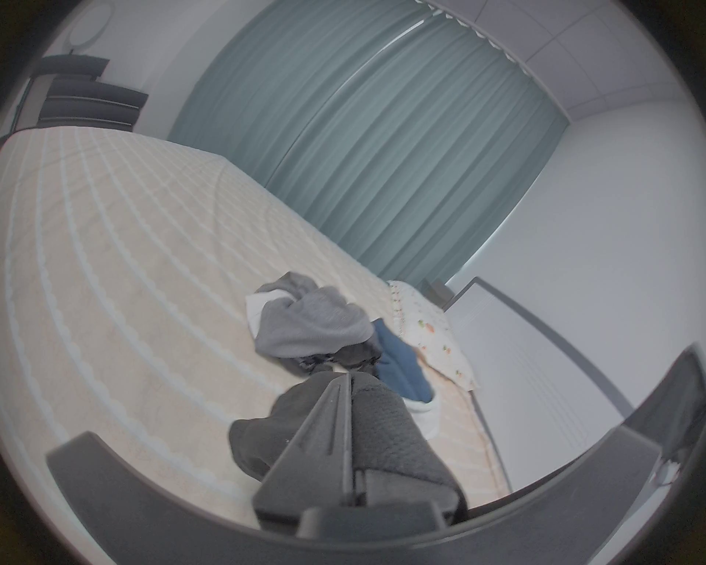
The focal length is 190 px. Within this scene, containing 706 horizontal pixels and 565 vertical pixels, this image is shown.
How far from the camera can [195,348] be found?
0.21 m

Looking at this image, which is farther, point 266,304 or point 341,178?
point 341,178

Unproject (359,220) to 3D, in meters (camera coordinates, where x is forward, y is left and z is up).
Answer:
(1.434, -0.054, 0.483)

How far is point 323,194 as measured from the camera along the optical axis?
1393mm

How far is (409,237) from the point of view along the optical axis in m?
1.44

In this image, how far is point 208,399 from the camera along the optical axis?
6.87 inches

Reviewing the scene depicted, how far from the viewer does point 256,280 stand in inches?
16.13

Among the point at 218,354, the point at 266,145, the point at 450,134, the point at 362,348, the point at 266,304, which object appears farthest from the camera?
the point at 266,145

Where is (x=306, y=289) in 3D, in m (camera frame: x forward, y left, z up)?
(0.407, 0.098, -0.016)

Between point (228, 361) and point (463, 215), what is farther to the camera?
point (463, 215)

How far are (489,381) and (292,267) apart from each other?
2.930ft

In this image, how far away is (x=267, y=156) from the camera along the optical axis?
1.32 meters

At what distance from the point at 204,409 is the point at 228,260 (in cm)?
31.8

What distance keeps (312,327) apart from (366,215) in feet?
4.22

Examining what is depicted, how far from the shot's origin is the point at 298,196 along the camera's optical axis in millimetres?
1416

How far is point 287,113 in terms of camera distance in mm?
1180

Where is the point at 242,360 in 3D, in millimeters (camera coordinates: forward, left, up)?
(251, 165, -118)

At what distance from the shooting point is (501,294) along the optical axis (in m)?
0.88

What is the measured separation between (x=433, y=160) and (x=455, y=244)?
2.241 ft

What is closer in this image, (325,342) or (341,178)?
(325,342)

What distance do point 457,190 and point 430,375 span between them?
1.35m

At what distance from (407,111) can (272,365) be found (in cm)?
173.5

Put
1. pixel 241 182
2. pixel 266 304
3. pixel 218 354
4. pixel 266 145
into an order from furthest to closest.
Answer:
1. pixel 266 145
2. pixel 241 182
3. pixel 266 304
4. pixel 218 354
